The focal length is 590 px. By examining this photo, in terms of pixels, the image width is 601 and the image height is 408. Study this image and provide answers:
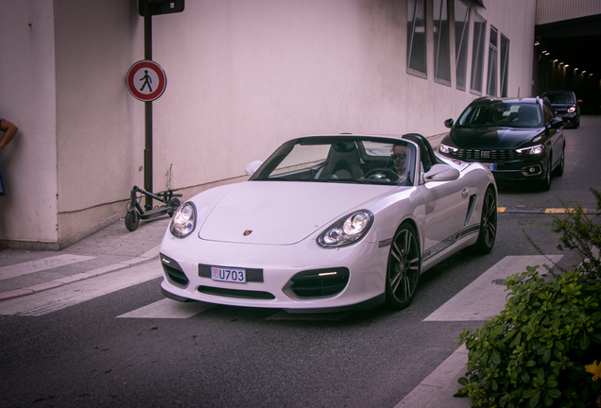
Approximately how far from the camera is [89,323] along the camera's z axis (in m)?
4.27

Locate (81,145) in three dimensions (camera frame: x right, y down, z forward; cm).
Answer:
(-278, -74, 749)

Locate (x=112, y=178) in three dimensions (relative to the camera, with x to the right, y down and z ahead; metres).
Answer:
(-2.59, -0.36, 8.15)

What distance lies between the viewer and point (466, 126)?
11875 mm

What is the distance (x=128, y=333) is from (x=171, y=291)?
44cm

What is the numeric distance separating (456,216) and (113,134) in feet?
16.1

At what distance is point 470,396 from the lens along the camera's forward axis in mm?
2627

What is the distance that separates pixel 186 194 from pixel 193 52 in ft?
7.79

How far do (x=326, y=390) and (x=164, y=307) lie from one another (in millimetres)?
1964

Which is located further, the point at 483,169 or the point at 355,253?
the point at 483,169

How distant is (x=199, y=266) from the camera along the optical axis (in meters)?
4.02

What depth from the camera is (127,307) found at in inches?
184

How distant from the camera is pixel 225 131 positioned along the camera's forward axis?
35.9 feet

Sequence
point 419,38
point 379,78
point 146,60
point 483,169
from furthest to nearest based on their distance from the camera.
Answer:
1. point 419,38
2. point 379,78
3. point 146,60
4. point 483,169

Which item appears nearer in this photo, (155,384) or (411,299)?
(155,384)

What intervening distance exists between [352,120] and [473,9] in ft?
50.2

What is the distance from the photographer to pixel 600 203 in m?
2.87

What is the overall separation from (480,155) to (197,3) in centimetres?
568

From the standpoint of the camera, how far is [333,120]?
15375 millimetres

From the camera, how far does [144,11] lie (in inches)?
319

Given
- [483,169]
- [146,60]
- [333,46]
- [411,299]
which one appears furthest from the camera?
[333,46]

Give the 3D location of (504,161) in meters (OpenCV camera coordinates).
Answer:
(3.66, -0.77, 10.60)

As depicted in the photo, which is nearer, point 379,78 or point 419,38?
point 379,78
